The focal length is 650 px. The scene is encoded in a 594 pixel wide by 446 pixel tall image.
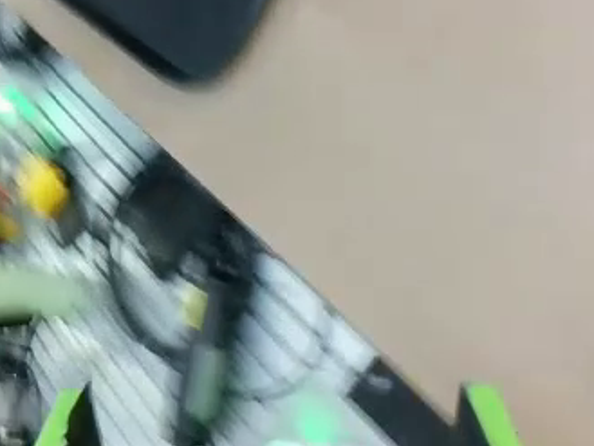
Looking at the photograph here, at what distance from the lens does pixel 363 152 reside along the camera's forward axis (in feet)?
1.31

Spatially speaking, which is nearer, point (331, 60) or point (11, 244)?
point (331, 60)

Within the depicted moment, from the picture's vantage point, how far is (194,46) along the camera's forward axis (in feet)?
1.60

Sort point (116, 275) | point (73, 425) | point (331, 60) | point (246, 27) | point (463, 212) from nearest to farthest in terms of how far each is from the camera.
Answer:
point (73, 425)
point (463, 212)
point (331, 60)
point (246, 27)
point (116, 275)

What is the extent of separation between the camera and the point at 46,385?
825 mm

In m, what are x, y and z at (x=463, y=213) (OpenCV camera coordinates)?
(0.094, -0.005, 0.361)

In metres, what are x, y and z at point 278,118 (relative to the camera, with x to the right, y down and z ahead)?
(-0.012, -0.071, 0.440)

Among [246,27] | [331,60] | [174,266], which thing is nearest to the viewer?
[331,60]

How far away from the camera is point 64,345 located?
2.641 feet

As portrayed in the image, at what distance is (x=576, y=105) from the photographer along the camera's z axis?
1.069ft

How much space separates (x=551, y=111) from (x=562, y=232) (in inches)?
2.57

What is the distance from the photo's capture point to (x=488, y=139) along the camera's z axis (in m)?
0.35

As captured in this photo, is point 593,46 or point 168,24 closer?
point 593,46

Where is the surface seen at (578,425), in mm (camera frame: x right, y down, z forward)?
(151, 107, 316)

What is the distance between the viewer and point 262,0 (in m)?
0.45

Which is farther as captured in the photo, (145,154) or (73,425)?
(145,154)

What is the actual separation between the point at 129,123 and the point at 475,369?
53.3cm

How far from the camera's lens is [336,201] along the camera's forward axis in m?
0.41

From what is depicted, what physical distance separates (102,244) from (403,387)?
1.343 ft

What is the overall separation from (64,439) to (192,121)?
39.1 cm

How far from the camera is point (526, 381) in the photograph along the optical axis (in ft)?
1.10

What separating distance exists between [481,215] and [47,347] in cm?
66.8

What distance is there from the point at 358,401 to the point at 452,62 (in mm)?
306
